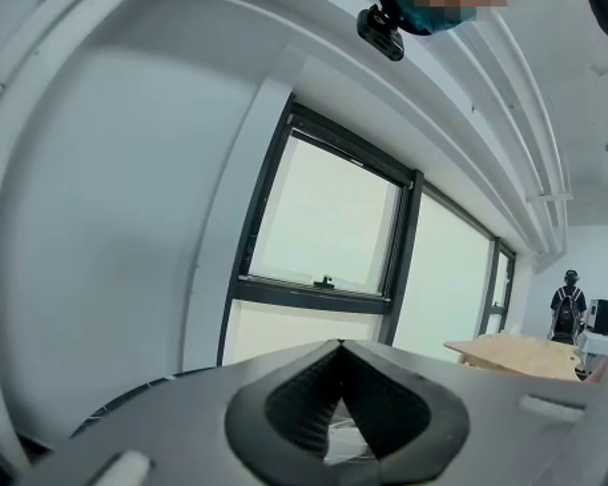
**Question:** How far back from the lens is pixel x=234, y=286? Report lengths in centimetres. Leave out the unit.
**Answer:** 79.0

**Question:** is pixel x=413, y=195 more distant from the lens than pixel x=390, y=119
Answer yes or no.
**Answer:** yes

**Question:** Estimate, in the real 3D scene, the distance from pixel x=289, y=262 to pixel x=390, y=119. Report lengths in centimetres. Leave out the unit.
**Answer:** 85.4

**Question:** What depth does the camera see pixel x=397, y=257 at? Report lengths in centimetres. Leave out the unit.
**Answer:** 112.4

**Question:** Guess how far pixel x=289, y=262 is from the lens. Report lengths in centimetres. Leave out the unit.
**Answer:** 97.6

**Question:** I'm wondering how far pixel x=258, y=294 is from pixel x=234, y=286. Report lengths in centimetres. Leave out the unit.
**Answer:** 11.7

